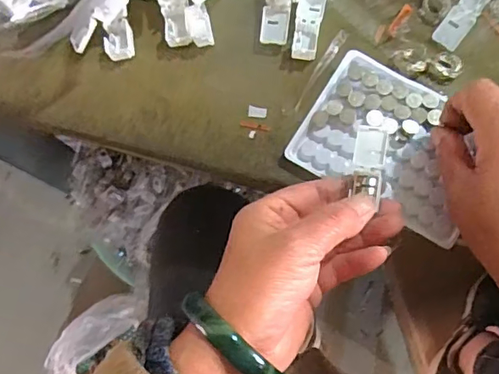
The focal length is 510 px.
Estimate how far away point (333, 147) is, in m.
0.344
